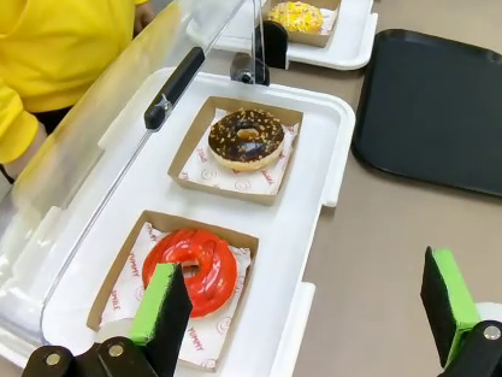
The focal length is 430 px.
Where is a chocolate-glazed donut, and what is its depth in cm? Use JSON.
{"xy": [248, 137], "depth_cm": 53.0}
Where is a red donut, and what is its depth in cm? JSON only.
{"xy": [196, 248], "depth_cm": 40.5}
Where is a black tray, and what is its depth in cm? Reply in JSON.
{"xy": [441, 116], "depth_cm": 61.0}
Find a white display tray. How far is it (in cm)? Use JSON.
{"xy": [349, 49], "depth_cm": 70.4}
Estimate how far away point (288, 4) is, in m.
0.759
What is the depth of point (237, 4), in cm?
45.6
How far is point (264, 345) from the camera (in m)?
0.381
